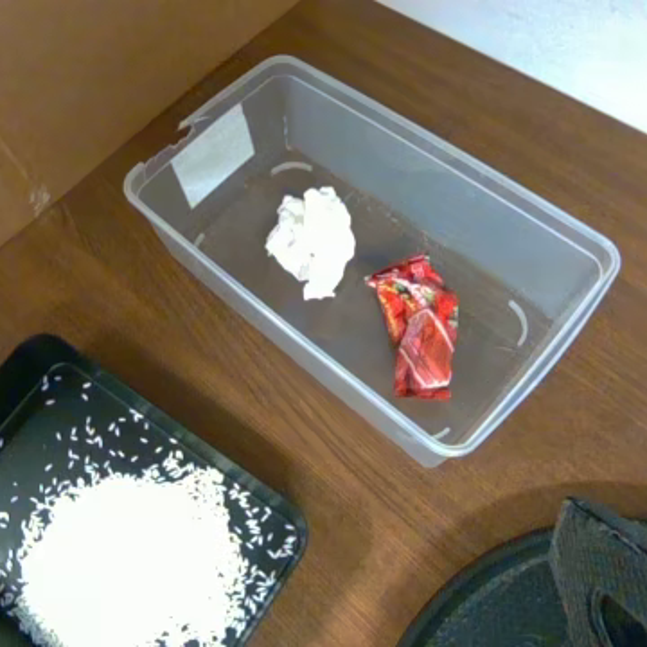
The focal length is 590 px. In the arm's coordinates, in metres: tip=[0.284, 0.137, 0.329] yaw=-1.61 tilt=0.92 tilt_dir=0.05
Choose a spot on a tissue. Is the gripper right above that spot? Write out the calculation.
Tissue: at (311, 238)
Spot straight below the gripper: (325, 595)
Offset right in the image ≈ -0.005 m
Offset up in the image ≈ 0.268 m
Image right, in the arm's axes = (cos(yaw), sin(yaw)) = (cos(-1.61), sin(-1.61)) = (-0.039, -0.999)
Image up, in the arm's axes = (-sin(yaw), cos(yaw)) = (0.999, -0.039)
Move = offset right * image right + offset up * image up = -0.005 * (-0.039, -0.999) + 0.268 * (0.999, -0.039) = (0.268, -0.005) m
Goal = tip + move = (0.284, 0.137) + (0.268, -0.005) = (0.552, 0.132) m
Distance to move = sqrt(0.268^2 + (-0.005)^2) = 0.268 m
Lined up (within 0.02 m)? 0.268 >= 0.02, so no
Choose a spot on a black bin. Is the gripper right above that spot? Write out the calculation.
Black bin: at (6, 389)
Spot straight below the gripper: (325, 595)
Offset right in the image ≈ -0.243 m
Offset up in the image ≈ 0.143 m
Image right, in the arm's axes = (cos(yaw), sin(yaw)) = (cos(-1.61), sin(-1.61)) = (-0.039, -0.999)
Image up, in the arm's axes = (-sin(yaw), cos(yaw)) = (0.999, -0.039)
Move = offset right * image right + offset up * image up = -0.243 * (-0.039, -0.999) + 0.143 * (0.999, -0.039) = (0.152, 0.237) m
Goal = tip + move = (0.284, 0.137) + (0.152, 0.237) = (0.436, 0.374) m
Distance to move = sqrt(0.152^2 + 0.237^2) = 0.282 m
Lined up (within 0.02 m)? 0.282 >= 0.02, so no
